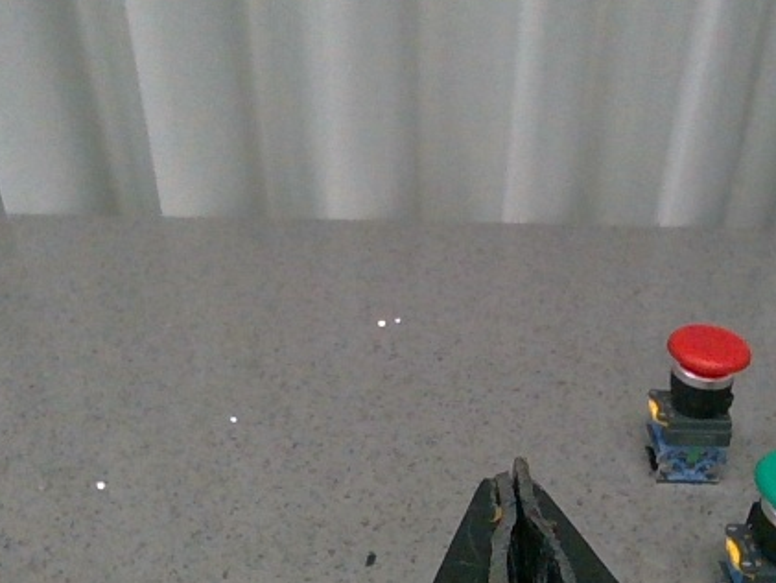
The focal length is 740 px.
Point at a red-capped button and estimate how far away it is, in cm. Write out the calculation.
Position in the image: (706, 349)
Edges: (671, 352), (749, 352)
Span in pixels = 749 − 671 = 78 px
Real span ≈ 3.6 cm
Depth = focal length × real span / span in pixels = 740 × 3.6 / 78 = 34.2 cm
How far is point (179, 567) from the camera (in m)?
0.33
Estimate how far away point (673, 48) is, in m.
0.60
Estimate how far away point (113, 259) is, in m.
0.61
